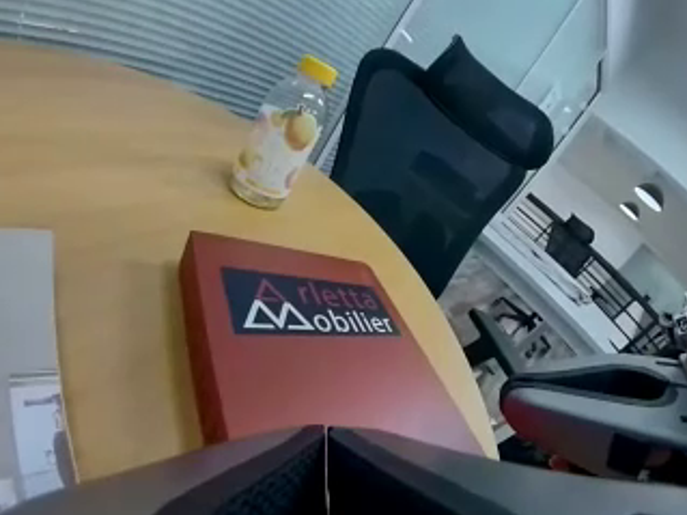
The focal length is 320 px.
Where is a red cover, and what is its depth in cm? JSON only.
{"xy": [296, 339], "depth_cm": 18.7}
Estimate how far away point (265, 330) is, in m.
0.180
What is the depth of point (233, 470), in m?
0.075
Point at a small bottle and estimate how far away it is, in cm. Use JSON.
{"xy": [287, 130], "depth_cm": 30.3}
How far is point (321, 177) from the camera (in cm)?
55.8
